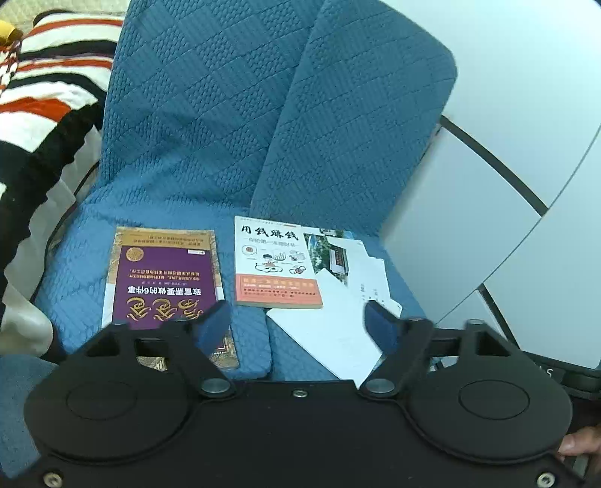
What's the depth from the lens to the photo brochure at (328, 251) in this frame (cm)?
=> The camera is 63 cm from the photo brochure at (328, 251).
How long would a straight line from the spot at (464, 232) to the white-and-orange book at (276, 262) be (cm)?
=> 47 cm
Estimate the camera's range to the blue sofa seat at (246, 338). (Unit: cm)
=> About 41 cm.
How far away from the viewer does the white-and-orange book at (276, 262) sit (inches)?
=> Looks like 21 in.
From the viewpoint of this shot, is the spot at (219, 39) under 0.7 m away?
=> yes
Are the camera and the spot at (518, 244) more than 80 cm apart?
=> no
